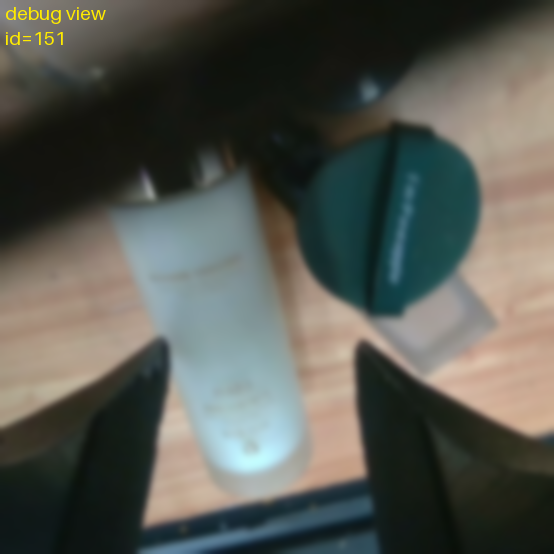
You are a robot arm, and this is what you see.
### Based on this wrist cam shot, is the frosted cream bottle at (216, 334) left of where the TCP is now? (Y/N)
Y

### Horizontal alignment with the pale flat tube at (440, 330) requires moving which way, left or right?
Right

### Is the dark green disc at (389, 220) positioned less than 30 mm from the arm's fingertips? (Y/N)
N

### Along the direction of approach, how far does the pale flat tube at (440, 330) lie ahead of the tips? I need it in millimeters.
12 mm

